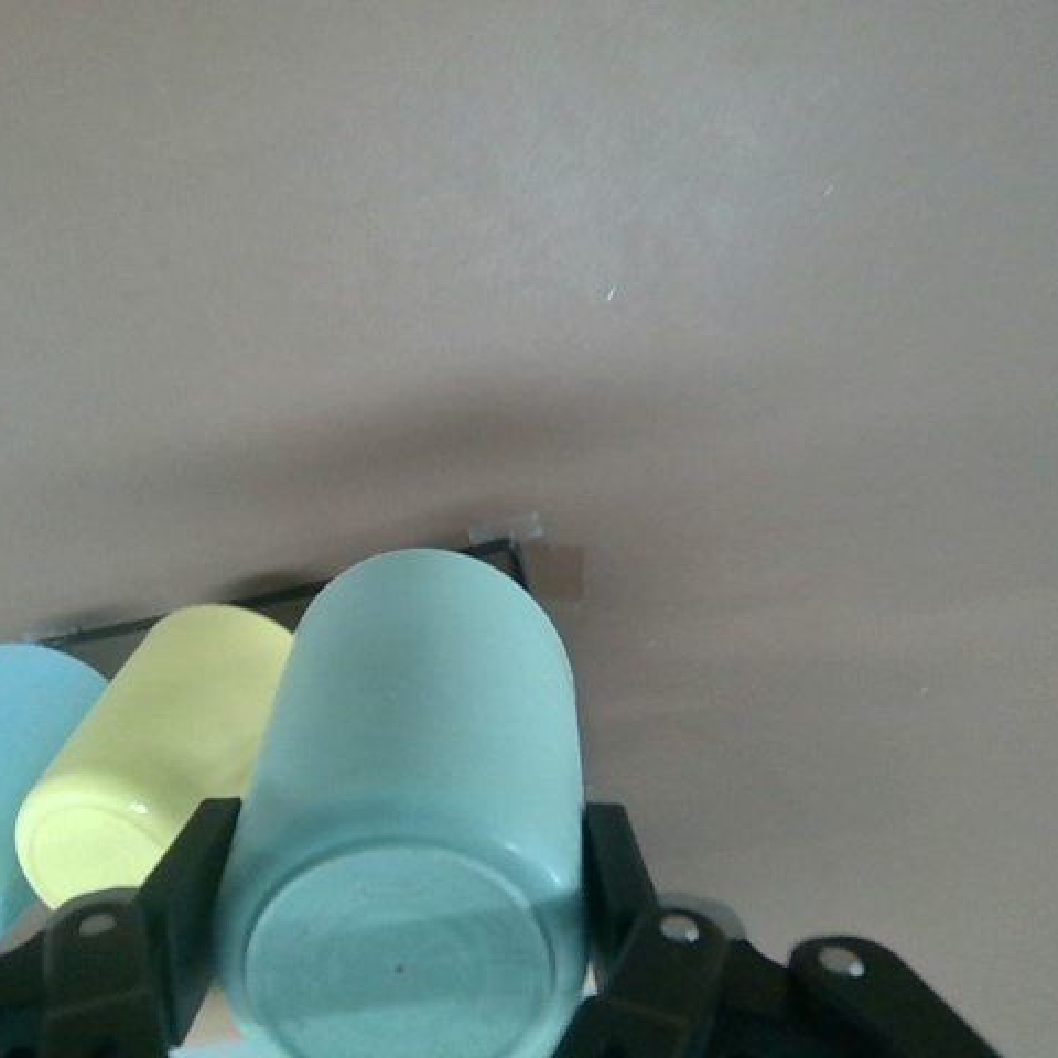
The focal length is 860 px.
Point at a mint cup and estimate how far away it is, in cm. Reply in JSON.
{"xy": [404, 730], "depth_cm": 14.0}
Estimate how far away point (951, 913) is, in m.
0.40
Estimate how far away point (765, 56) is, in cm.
31.1
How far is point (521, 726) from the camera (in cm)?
15.2
